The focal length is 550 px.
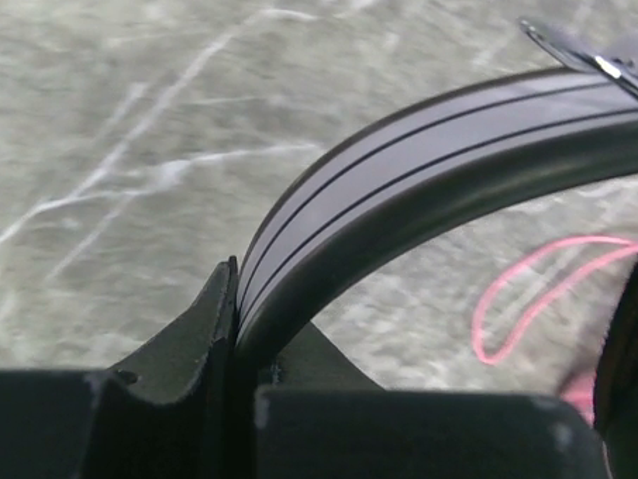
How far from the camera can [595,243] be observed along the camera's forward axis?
449 mm

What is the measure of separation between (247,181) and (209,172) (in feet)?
0.073

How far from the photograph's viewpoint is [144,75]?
256 millimetres

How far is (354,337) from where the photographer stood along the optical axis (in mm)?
374

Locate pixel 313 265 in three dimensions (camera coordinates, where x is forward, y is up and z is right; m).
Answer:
(0.081, -0.004, -0.001)

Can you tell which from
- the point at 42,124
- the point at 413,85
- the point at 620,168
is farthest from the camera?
the point at 413,85

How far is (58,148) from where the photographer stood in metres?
0.251

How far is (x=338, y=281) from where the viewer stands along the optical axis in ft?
0.266

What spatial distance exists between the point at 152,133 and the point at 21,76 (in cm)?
6.4

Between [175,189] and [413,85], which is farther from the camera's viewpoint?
[413,85]

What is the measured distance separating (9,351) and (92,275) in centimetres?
5.8

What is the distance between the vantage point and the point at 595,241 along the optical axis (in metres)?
0.449

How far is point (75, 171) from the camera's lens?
25.8 centimetres

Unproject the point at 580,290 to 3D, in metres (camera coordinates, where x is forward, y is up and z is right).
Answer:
(0.463, -0.041, 0.211)

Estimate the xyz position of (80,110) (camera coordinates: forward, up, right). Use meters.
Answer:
(0.249, 0.061, -0.112)

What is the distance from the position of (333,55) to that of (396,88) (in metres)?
0.046

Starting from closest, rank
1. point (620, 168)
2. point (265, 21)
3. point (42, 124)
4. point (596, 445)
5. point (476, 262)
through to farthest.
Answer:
point (596, 445) < point (620, 168) < point (42, 124) < point (265, 21) < point (476, 262)

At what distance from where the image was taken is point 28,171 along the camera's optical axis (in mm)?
249

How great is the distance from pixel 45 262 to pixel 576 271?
387 mm

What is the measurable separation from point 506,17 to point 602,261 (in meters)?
0.228

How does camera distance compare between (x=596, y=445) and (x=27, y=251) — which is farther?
(x=27, y=251)

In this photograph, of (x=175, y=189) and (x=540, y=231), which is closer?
(x=175, y=189)

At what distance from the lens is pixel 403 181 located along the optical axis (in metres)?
0.077
